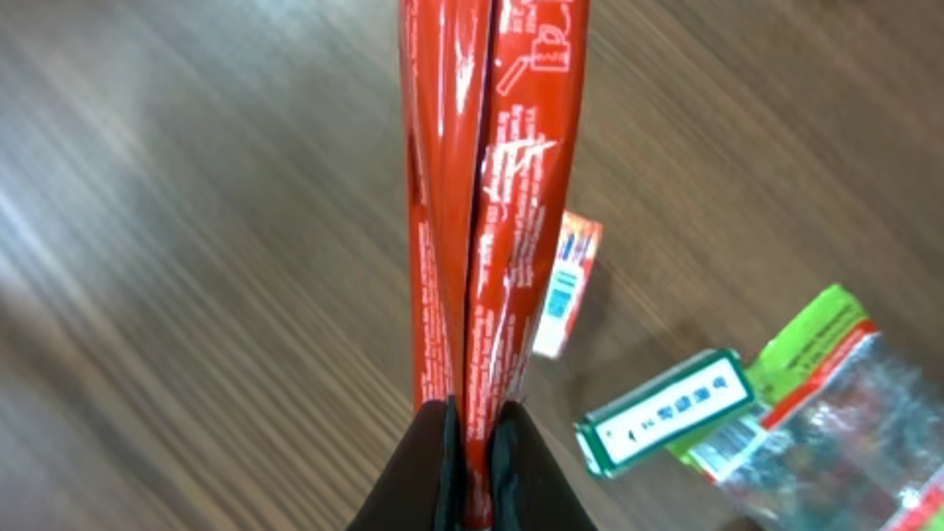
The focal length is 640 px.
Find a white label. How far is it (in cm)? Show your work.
Position in the image: (710, 392)
Endpoints: (603, 445), (738, 377)
Span in the image = √((738 - 603)² + (445 - 377)²) = 151 px
True span ≈ 8.4 cm
Depth = focal length · true span / span in the image = 640 · 8.4 / 151 = 35.6 cm
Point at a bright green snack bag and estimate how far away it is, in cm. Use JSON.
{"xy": [856, 465], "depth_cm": 33.0}
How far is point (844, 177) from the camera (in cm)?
39.5
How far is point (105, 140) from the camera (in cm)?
38.3
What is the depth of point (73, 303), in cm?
37.1
